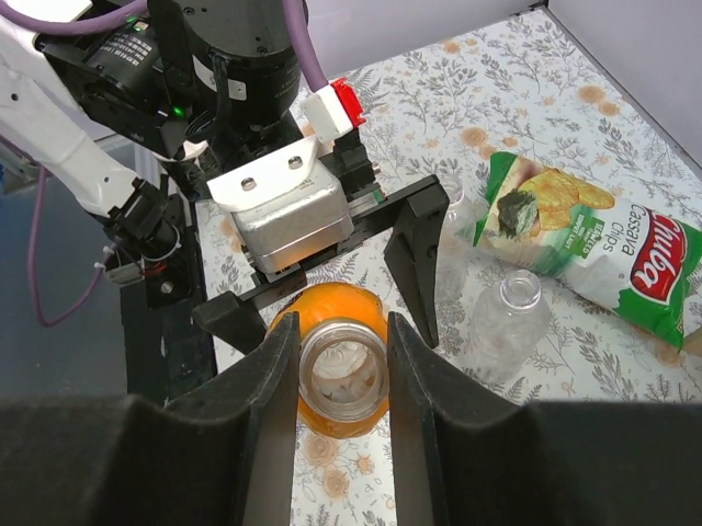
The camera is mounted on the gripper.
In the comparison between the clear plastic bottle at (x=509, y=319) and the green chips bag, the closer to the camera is the clear plastic bottle.
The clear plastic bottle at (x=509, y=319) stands 200 mm high.
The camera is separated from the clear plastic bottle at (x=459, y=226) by 429 mm.
